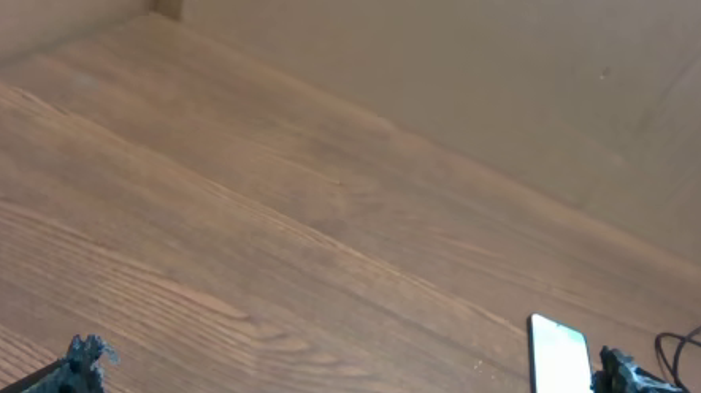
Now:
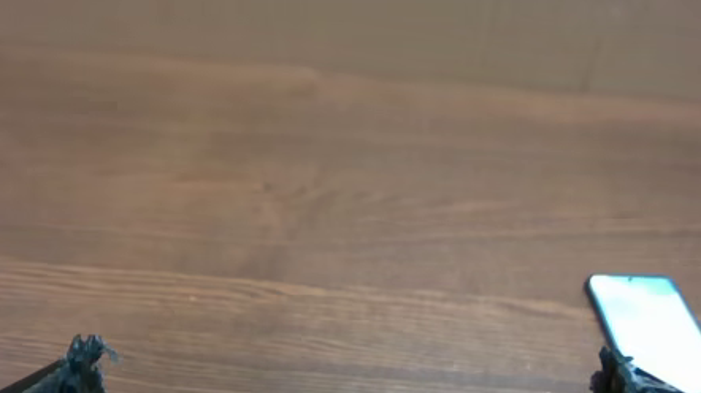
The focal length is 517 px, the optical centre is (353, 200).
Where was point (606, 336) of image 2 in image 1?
[530, 350]
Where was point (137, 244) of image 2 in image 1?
[253, 185]
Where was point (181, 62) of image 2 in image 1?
[302, 83]
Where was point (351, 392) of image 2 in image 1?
[364, 313]
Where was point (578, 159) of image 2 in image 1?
[555, 248]
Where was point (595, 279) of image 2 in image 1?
[535, 316]
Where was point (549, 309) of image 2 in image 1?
[499, 321]
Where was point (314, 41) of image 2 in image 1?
[400, 104]
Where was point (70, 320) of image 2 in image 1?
[207, 211]
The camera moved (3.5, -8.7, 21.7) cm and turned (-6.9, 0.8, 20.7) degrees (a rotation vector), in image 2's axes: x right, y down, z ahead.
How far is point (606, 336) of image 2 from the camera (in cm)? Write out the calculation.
Same point in image 1: (530, 350)
Lens distortion: small
With the camera's turn undone = (530, 350) rotated by (6.9, -0.8, -20.7) degrees = (548, 217)
Shift in y = 217 - 336 = -119 px
Pixels from centre = 217 - 200 = 17 px
Depth = (focal length × move down - pixels from centre × move ahead) / shift = (517 × (-8.7) - 17 × 21.7) / (-119) = (-4497.9 - 368.9) / (-119) = -4866.8 / (-119) = 40.9 cm
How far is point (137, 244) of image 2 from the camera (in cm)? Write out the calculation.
Same point in image 1: (253, 185)
Lens distortion: small
With the camera's turn undone = (253, 185) rotated by (6.9, -0.8, -20.7) degrees = (235, 162)
Shift in x = 235 - 137 = 98 px
Pixels from centre = 235 - 353 = -118 px
Depth = (focal length × move right - pixels from centre × move ahead) / shift = (517 × 3.5 - (-118) × 21.7) / 98 = (1809.5 - (-2560.6)) / 98 = 4370.1 / 98 = 44.6 cm
